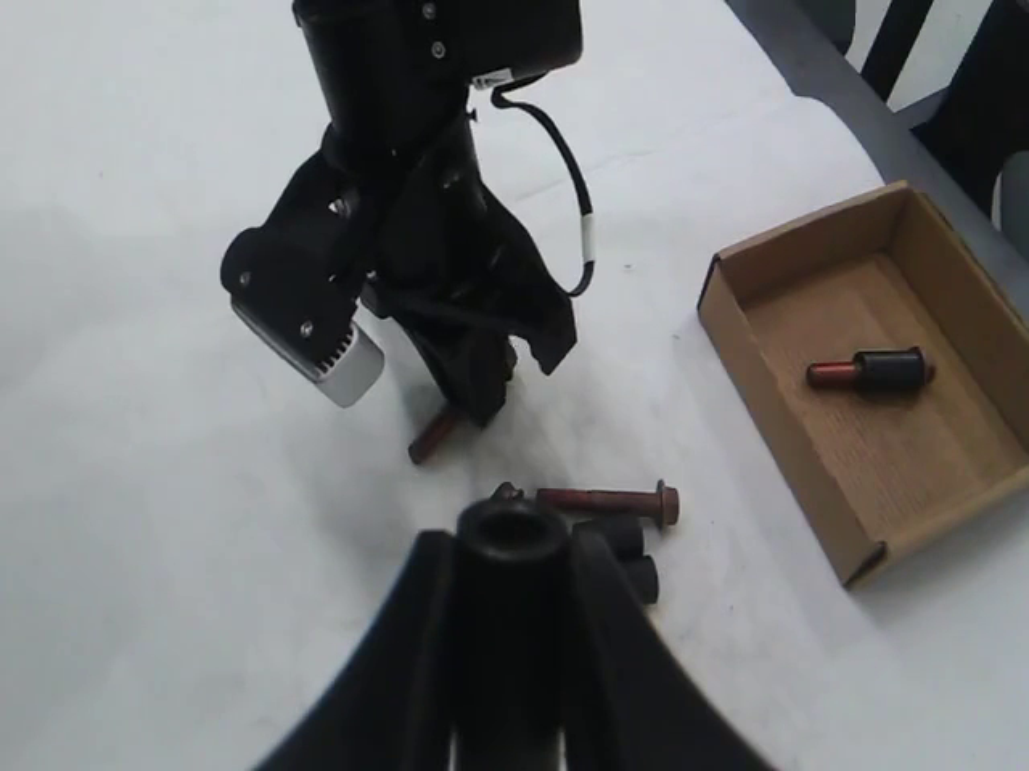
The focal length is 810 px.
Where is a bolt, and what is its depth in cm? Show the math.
Location: (441, 426)
Edge pixels: (412, 460), (456, 408)
Span in the image = √((456 − 412)² + (460 − 408)²) = 68 px
Actual span ≈ 3.4 cm
Distance from the camera = focal length × actual span / span in the image = 810 × 3.4 / 68 = 40.5 cm
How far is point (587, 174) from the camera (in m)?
0.49
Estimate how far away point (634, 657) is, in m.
0.09
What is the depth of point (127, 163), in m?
0.49
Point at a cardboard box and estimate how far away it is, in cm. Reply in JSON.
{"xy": [873, 272], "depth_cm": 45.3}
